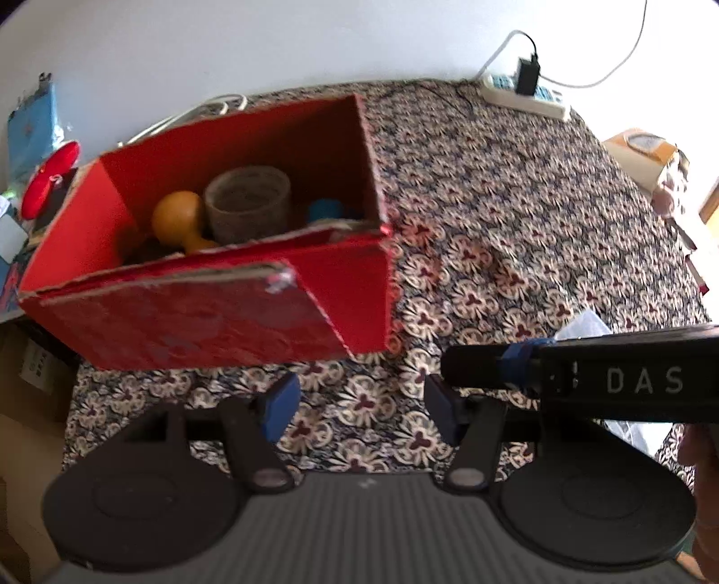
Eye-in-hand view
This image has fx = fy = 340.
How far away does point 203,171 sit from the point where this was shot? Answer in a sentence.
It's about 30.8 centimetres away.
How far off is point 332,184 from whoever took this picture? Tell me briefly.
Somewhere near 35.0 centimetres.
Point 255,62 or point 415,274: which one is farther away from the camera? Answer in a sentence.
It would be point 255,62.
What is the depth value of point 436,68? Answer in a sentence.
It's roughly 56.2 centimetres from the lens.
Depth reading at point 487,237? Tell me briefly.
Maybe 32.7 centimetres.
